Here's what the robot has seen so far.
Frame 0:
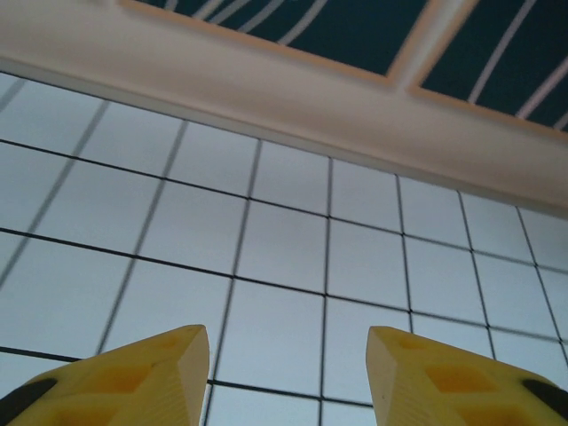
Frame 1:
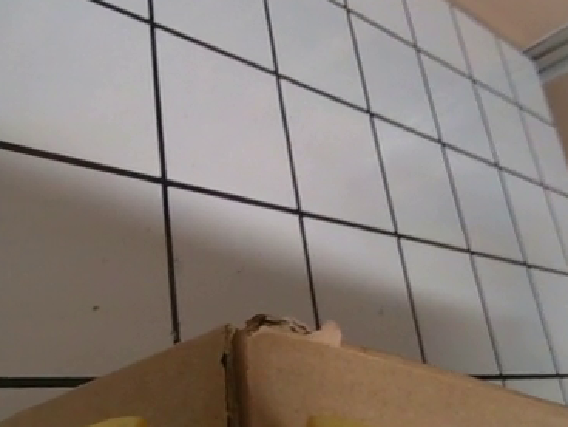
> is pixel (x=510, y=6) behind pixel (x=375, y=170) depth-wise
yep
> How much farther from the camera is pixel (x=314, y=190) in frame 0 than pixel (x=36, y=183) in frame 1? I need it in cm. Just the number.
19.0
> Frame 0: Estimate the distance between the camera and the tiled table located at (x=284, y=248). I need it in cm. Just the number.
39.2
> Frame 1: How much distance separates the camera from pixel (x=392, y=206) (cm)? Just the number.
45.7
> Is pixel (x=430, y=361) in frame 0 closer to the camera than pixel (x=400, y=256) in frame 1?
yep
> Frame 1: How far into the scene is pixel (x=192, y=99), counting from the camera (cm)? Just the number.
34.5
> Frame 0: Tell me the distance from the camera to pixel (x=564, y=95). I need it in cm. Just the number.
41.4
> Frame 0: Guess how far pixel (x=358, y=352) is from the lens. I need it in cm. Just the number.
35.1
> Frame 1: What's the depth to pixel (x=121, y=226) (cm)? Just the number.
28.0
